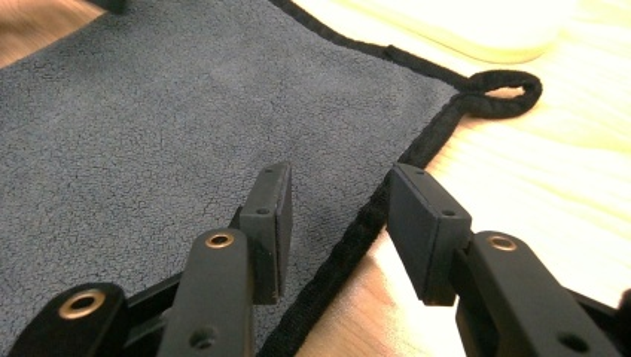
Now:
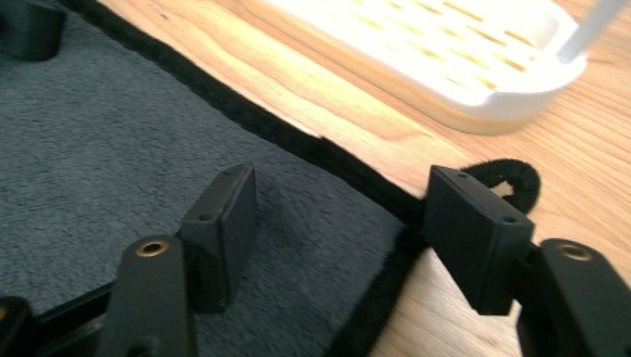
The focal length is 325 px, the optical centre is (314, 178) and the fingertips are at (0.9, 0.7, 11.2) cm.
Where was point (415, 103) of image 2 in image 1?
[452, 43]
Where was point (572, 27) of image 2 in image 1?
out of view
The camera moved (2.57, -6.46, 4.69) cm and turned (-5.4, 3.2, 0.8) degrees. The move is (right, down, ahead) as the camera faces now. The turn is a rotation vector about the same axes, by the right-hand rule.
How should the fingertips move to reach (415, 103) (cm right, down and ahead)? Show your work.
Same point in image 1: (452, 43)
Lens distortion: small
Corrected for the turn = (452, 43) rotated by (5.4, -3.2, -0.8) degrees = (435, 7)
Disparity in y = 7 - 103 = -96 px
Pixels from centre = 7 - 178 = -171 px
Depth = (focal length * move down - pixels from centre * move ahead) / disparity = (325 * (-6.46) - (-171) * 4.69) / (-96) = (-2099.5 - (-801.99)) / (-96) = -1297.51 / (-96) = 13.5 cm
Right of the camera = (x - centre x) * depth / focal length = (415 - 314) * 13.5 / 325 = 4.2 cm
Down from the camera = (y - centre y) * depth / focal length = (103 - 178) * 13.5 / 325 = -3.1 cm
Offset = (right, down, depth) - fingertips = (4.2, -3.1, 13.5) - (0.9, 0.7, 11.2) = (3.3, -3.8, 2.3) cm
Would closing now pinch that exact spot? no
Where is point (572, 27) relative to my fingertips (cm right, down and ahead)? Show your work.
Same point in image 1: out of view, so can't triangulate
Depth: about 12.5 cm
Right of the camera = (x - centre x) * depth / focal length = (572 - 314) * 12.5 / 325 = 9.9 cm
Down from the camera = (y - centre y) * depth / focal length = (27 - 178) * 12.5 / 325 = -5.8 cm
Offset = (right, down, depth) - fingertips = (9.9, -5.8, 12.5) - (0.9, 0.7, 11.2) = (9.0, -6.5, 1.3) cm
Would closing now pinch that exact spot? no
